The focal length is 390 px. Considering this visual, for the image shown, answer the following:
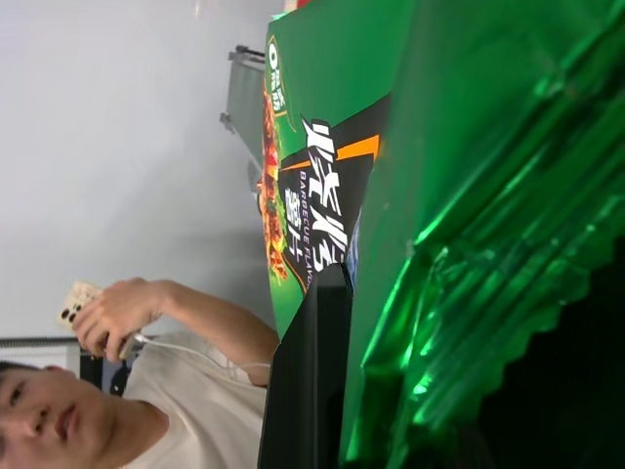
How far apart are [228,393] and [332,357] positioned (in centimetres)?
65.3

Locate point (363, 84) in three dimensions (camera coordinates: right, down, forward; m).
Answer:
(0.012, -0.036, 0.090)

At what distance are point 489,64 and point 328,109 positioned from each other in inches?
2.43

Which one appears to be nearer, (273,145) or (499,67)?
(499,67)

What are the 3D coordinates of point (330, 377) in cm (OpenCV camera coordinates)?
(0.3, 2.3, 6.4)

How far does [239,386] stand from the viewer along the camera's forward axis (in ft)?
2.195

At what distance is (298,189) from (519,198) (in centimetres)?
9.5

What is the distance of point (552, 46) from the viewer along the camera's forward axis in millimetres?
47

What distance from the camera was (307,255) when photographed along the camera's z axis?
0.131 meters

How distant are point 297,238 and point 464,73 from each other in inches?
3.73

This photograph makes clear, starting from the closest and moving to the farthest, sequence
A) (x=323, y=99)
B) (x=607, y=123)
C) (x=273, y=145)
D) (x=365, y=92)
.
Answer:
(x=607, y=123), (x=365, y=92), (x=323, y=99), (x=273, y=145)

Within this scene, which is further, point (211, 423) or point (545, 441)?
point (211, 423)

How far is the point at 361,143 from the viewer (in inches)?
3.69

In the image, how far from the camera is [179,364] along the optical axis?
0.664 m

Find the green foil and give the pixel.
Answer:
(469,195)

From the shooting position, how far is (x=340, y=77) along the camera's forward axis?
102 millimetres

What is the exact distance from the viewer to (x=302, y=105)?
0.131 metres

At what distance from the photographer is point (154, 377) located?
2.113 feet
